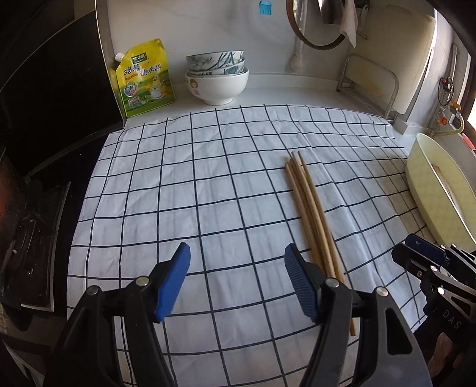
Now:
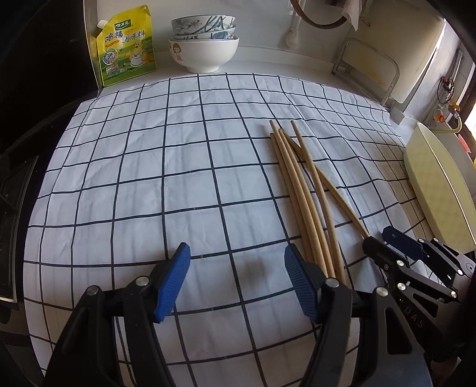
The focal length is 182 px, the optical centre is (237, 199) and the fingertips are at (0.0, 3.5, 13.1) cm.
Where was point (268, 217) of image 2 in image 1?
[282, 236]
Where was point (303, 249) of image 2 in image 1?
[313, 259]
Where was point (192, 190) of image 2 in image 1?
[222, 217]
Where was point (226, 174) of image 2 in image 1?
[248, 202]
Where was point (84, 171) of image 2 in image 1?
[124, 199]
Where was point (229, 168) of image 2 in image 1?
[250, 197]
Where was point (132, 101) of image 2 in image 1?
[158, 135]
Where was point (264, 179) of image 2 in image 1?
[278, 205]
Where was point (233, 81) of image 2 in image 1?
[247, 113]
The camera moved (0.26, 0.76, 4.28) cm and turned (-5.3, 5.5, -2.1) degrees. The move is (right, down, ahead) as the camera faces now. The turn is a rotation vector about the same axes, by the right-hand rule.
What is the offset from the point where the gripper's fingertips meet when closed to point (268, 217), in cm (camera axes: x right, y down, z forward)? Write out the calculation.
In image 1: (282, 236)
Lens distortion: small
Without the rotation = (282, 236) rotated by (5.3, -5.5, 2.1) degrees = (262, 219)
Shift in x = 262 - 268 = -6 px, too small to triangulate
Depth: about 14.7 cm
Right of the camera = (x - centre x) * depth / focal length = (268 - 237) * 14.7 / 182 = 2.5 cm
Down from the camera = (y - centre y) * depth / focal length = (217 - 199) * 14.7 / 182 = 1.5 cm
Offset = (right, down, depth) - fingertips = (2.5, 1.5, 14.7) - (0.0, 3.5, 13.1) = (2.5, -2.0, 1.6) cm
Between the fingers? no
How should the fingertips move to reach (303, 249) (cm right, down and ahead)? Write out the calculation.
In image 1: (313, 259)
Lens distortion: too large to triangulate
Depth: about 13.6 cm
Right of the camera: about 5.3 cm
Down from the camera: about 4.0 cm
Offset = (right, down, depth) - fingertips = (5.3, 4.0, 13.6) - (0.0, 3.5, 13.1) = (5.3, 0.5, 0.5) cm
Between the fingers? no
